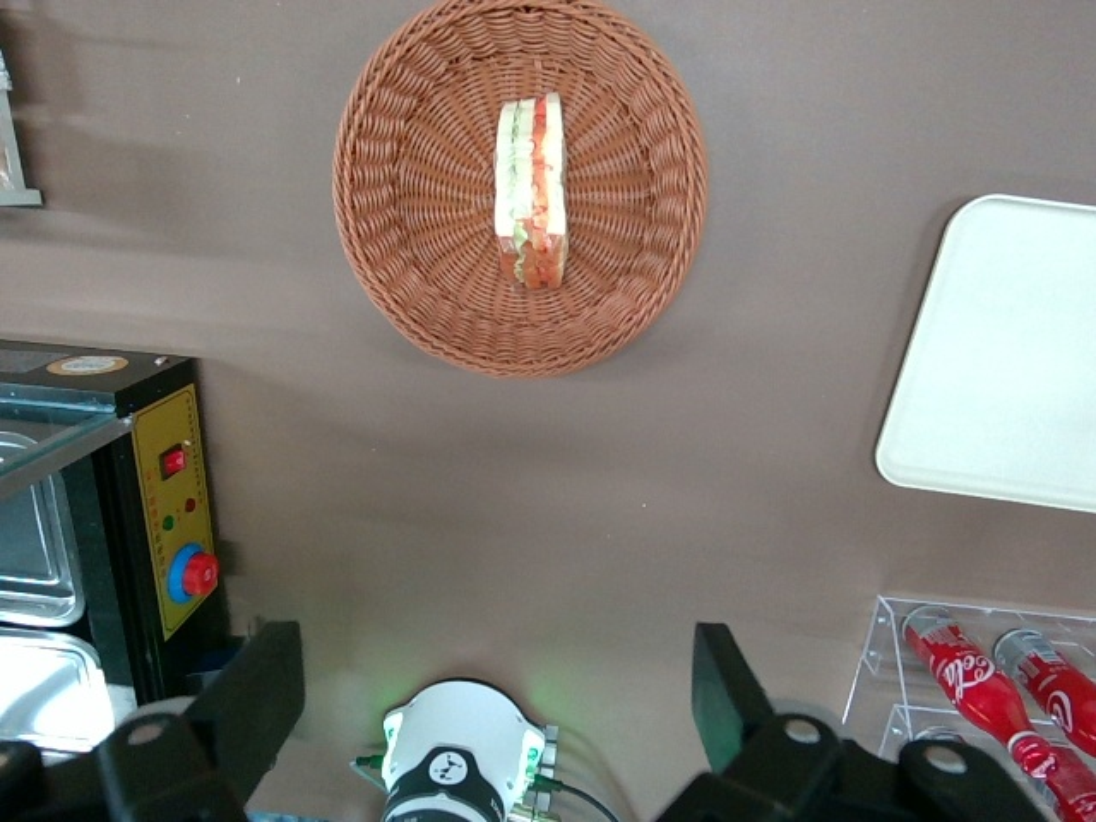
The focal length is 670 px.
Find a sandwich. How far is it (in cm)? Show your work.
Position in the image: (530, 170)
Edge pixels: (526, 100), (532, 287)
Size in the image = √((532 − 526)² + (287 − 100)²) = 187 px
True size ≈ 14.5 cm
Depth = focal length × true size / size in the image = 670 × 14.5 / 187 = 52.0 cm
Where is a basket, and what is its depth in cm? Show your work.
Position in the image: (411, 206)
Edge pixels: (333, 188), (706, 188)
Size in the image = 706 − 333 = 373 px
True size ≈ 29.1 cm
Depth = focal length × true size / size in the image = 670 × 29.1 / 373 = 52.3 cm
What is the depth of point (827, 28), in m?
0.510
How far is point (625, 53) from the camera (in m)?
0.484
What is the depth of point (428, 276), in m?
0.583
